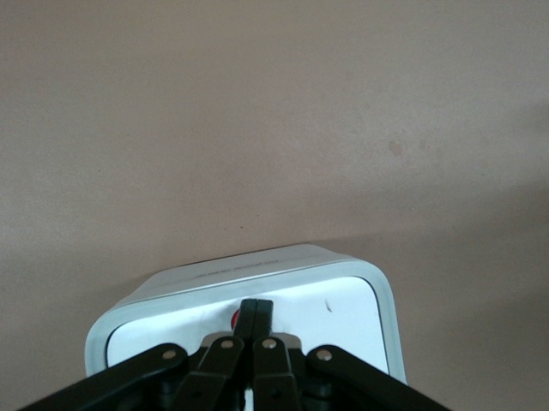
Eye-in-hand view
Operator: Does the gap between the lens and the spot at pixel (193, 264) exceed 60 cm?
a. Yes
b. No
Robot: b
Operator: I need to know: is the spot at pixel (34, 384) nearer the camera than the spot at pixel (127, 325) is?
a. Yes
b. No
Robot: b
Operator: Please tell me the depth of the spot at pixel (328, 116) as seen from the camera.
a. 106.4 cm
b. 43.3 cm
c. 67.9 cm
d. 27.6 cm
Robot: d
